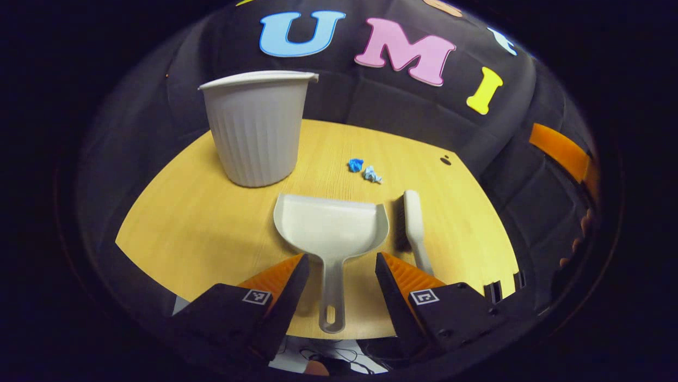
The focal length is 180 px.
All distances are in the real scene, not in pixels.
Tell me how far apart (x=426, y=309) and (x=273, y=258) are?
0.206 metres

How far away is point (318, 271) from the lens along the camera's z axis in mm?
208

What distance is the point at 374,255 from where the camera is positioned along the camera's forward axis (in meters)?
0.238

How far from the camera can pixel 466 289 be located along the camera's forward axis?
6.2 centimetres

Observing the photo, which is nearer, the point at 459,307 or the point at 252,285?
the point at 459,307

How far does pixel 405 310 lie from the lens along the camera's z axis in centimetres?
6.4

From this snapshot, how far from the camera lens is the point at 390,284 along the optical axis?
3.69 inches

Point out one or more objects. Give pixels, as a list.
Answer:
- dustpan (330, 231)
- broom (413, 224)

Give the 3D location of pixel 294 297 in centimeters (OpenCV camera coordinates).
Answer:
(-3.1, 8.4, 9.7)

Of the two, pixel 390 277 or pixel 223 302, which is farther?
pixel 390 277

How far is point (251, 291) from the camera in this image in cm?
7.0

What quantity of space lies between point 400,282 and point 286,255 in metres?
0.169

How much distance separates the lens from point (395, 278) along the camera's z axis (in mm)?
97

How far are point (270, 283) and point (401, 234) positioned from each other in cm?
24.3

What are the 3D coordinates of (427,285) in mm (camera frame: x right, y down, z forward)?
(56, 66, 83)

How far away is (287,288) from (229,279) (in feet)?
0.514

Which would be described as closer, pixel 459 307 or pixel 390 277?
pixel 459 307

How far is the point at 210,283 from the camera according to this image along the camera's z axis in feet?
0.514
